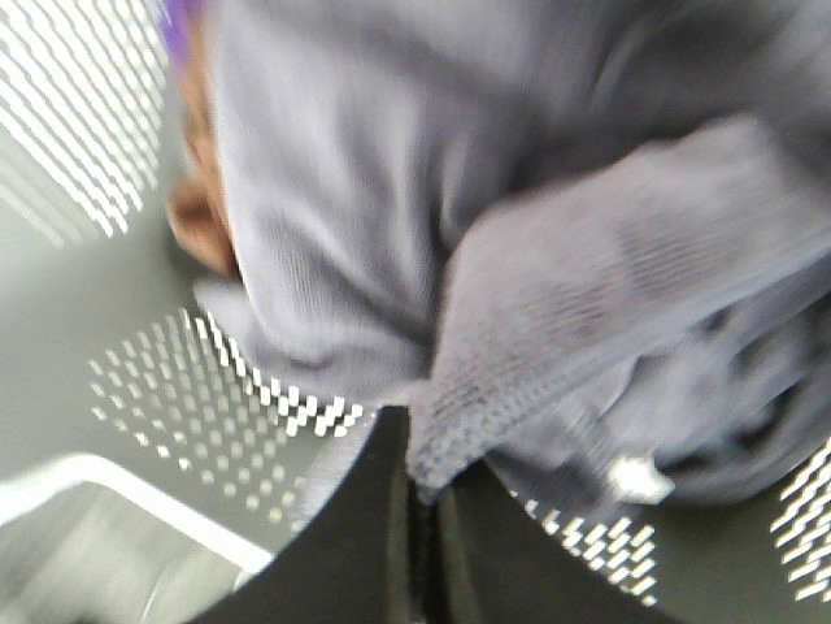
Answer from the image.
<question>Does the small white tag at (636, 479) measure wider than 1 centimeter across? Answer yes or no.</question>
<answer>yes</answer>
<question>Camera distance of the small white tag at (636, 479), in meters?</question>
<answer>0.293 meters</answer>
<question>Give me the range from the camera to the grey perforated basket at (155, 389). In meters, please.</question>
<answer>0.290 meters</answer>
